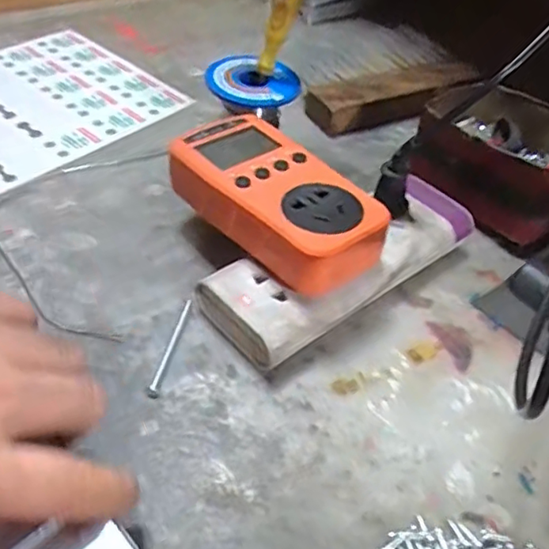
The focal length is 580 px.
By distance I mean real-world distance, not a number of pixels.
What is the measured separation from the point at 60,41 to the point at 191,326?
1.161 feet

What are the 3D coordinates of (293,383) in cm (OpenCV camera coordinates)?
(1.0, 5.7, 30.4)

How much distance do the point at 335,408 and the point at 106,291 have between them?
0.143 m

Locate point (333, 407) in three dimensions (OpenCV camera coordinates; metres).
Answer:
(0.030, 0.067, 0.295)

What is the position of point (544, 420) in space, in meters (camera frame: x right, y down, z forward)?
(0.139, 0.075, 0.302)

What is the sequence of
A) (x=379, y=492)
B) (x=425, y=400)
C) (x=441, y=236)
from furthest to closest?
(x=441, y=236), (x=425, y=400), (x=379, y=492)

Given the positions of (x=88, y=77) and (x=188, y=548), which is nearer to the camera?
(x=188, y=548)

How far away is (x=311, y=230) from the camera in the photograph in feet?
0.962

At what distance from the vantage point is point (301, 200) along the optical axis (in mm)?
308

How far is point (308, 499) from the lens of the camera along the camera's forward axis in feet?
0.855

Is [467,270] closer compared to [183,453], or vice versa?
[183,453]

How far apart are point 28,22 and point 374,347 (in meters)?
0.461

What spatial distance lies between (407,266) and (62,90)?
31.8cm

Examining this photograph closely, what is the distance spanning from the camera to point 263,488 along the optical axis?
0.263m

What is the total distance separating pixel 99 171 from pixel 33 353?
0.232 metres

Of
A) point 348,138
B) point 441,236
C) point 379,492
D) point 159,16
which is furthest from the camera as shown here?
point 159,16

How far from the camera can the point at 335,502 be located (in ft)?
0.858

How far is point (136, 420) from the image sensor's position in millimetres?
279

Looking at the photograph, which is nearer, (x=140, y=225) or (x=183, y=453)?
(x=183, y=453)

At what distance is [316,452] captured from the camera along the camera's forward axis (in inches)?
10.92

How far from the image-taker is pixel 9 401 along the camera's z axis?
7.13 inches

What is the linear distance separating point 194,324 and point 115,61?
0.292 metres

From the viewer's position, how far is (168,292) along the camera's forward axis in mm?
336
